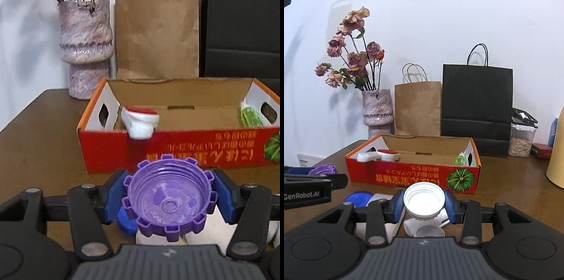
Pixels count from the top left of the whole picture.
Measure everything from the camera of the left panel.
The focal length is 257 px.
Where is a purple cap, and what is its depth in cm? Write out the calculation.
Pixel: (169, 203)
Edges: (126, 190), (215, 206)
Size in the image = √((215 − 126)² + (206 − 190)²) = 90 px
Physical size ≈ 4.8 cm
Distance from the camera = focal length × physical size ÷ size in the image = 257 × 4.8 ÷ 90 = 13.7 cm
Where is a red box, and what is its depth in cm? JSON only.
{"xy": [193, 149], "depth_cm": 34.8}
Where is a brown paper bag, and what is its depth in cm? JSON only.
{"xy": [156, 32], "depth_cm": 59.8}
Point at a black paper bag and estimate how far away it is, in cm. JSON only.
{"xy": [256, 30], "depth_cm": 55.2}
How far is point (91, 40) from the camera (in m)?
0.547
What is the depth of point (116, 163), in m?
0.351
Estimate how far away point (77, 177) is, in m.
0.344
